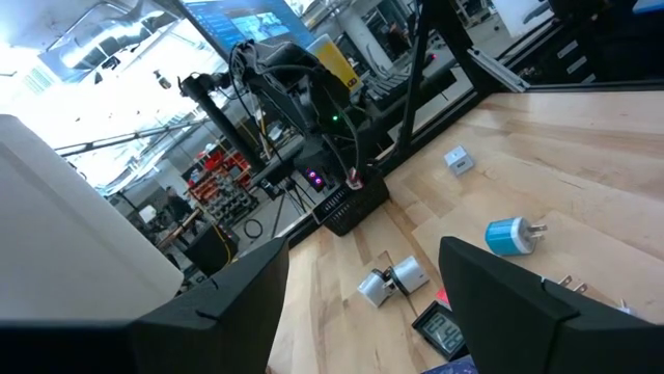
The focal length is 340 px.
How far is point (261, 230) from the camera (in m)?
4.26
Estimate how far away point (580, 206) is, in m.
0.32
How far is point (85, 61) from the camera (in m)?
3.39
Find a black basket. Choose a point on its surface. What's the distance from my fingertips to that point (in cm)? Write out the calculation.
Where the fingertips would meet: pixel (366, 249), depth ≈ 11.0 cm
Black basket: pixel (344, 208), depth ≈ 61.6 cm
Ahead = object depth - fingertip depth = 61.6 - 11.0 = 50.6 cm
Right of the fingertips ≈ 0.8 cm
Down from the fingertips ≈ 1.4 cm
Distance = √(ahead² + right² + down²) = √(50.6² + 0.8² + 1.4²) = 50.6 cm
